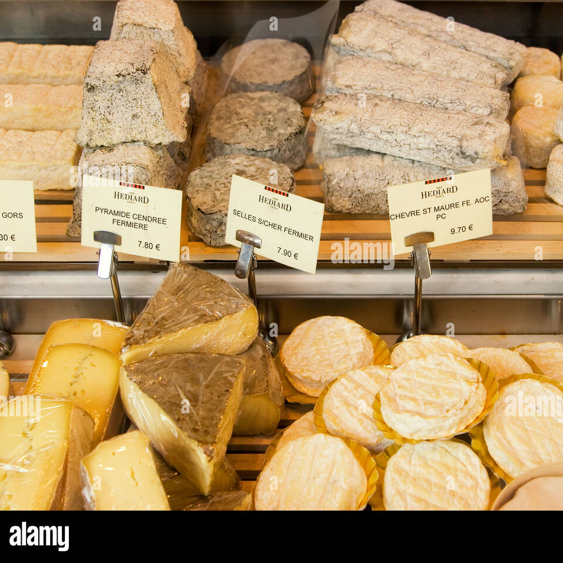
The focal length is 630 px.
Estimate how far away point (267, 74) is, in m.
0.62
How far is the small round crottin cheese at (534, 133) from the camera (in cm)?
55.5
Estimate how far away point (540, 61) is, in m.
0.62
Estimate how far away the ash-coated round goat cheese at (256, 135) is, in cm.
55.2
